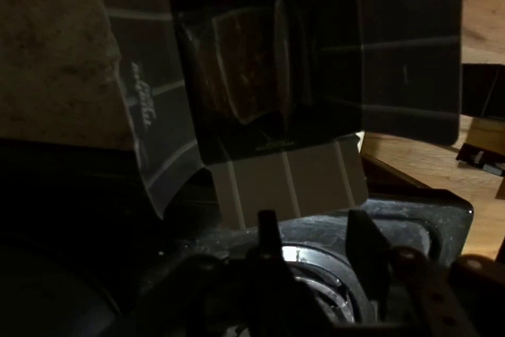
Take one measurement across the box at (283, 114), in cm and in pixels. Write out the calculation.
Physical size ~ 12.5 cm
Endpoints: (127, 114), (458, 114)
Size in the image = 458 - 127 = 331 px
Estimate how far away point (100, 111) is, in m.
0.301
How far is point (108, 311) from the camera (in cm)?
28.0
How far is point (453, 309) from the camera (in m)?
0.093
